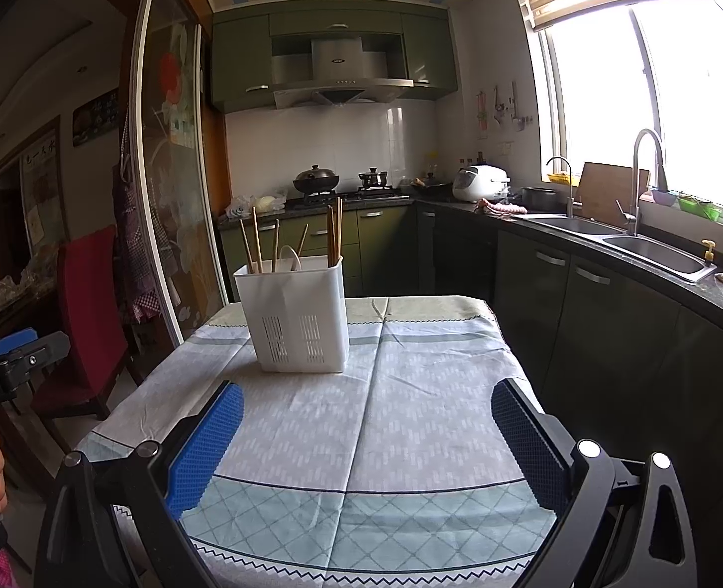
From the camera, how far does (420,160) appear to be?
2.37m

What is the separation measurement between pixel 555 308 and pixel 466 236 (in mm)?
618

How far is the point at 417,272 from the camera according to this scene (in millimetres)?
2120

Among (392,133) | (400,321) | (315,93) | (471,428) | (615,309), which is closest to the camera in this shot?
(471,428)

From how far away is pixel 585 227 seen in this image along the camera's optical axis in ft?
3.37

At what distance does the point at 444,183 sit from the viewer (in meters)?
2.00

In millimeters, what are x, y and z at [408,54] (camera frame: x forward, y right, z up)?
(1685, 330, 1722)

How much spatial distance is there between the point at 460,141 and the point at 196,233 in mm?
1903

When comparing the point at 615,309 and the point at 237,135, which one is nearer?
the point at 615,309

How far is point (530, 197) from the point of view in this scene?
4.442 feet

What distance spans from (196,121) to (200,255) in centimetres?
80.2

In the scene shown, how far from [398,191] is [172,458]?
2272 mm

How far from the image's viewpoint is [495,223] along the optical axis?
3.714ft

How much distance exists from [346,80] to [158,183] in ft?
4.45

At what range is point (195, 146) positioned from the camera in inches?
55.40

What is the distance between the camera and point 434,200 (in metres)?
1.75

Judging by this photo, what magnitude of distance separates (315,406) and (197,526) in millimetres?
213

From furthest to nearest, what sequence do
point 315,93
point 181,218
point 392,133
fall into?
point 392,133 → point 315,93 → point 181,218

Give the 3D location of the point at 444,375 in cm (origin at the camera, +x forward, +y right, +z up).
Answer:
(40.5, 11.5, -11.2)

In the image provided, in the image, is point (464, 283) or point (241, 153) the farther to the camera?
point (241, 153)

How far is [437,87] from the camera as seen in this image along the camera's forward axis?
1.82 metres

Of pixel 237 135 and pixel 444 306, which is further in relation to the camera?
pixel 237 135

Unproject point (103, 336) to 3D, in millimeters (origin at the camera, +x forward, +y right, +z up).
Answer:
(914, -1057, -167)
